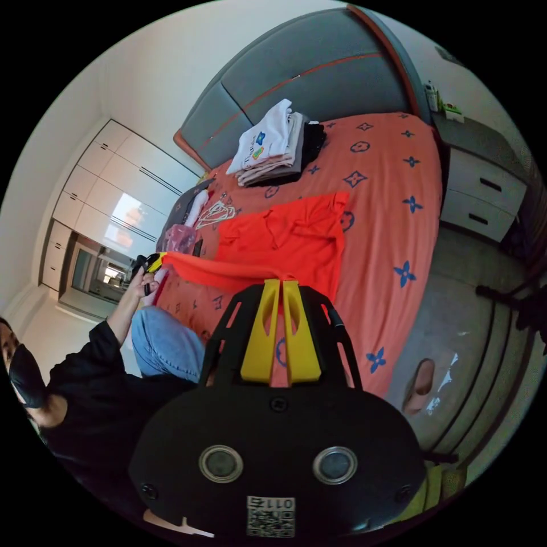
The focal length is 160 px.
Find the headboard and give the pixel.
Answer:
(308, 74)

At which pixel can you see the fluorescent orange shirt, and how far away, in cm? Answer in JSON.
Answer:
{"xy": [285, 245], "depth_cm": 46.5}

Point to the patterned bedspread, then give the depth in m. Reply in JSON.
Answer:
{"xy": [392, 188], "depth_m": 0.304}

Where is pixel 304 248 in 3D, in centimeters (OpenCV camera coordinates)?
(8.9, -8.3, 42.0)

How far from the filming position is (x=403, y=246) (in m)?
0.264

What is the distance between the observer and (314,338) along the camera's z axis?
73 millimetres

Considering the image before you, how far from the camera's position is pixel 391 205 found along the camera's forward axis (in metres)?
0.299

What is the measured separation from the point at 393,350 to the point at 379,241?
22.5cm

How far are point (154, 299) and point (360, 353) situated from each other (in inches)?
55.60

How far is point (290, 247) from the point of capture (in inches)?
17.75

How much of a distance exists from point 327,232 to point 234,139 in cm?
125.7

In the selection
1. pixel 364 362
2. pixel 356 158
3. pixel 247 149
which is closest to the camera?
pixel 364 362

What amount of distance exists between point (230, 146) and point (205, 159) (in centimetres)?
48.1

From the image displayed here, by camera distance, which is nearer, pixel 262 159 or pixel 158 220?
pixel 262 159

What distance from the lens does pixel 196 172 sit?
6.978 feet

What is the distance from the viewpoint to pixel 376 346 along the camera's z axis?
248 millimetres

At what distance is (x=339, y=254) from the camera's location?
0.340m

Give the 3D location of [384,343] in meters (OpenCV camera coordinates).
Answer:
(0.211, 0.119, 0.242)

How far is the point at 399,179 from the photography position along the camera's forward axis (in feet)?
0.971

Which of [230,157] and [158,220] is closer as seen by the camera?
[230,157]
